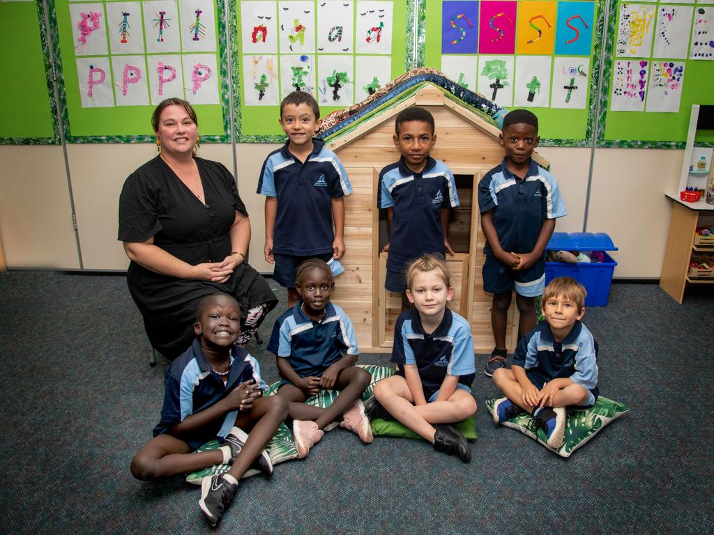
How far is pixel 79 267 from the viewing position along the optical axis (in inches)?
190

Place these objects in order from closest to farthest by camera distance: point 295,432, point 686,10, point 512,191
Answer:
1. point 295,432
2. point 512,191
3. point 686,10

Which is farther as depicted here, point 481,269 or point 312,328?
point 481,269

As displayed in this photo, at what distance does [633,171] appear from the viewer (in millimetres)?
4332

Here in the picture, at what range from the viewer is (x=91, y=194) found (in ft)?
15.2

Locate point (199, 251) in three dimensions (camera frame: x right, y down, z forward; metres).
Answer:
(-0.77, -0.08, 3.00)

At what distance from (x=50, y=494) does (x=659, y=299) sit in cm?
385

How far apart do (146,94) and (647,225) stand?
374 centimetres

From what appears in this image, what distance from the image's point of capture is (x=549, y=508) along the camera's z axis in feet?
7.27

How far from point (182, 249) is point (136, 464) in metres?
1.11

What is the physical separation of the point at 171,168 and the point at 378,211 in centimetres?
111

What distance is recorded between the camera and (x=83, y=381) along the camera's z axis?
3.19 meters

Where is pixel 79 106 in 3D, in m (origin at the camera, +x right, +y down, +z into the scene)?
(-2.02, -1.17, 4.43)

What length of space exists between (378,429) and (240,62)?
279 centimetres

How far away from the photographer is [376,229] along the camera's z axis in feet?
10.8

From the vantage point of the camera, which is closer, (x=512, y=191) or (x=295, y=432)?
(x=295, y=432)

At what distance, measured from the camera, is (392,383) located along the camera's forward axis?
272 cm

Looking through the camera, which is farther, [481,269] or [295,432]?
[481,269]

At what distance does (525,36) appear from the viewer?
159 inches

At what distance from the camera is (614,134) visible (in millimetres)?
4246

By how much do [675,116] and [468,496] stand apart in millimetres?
3237

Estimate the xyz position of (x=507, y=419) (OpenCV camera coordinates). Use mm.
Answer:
(676, 682, 2738)

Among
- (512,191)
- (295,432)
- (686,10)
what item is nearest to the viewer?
(295,432)
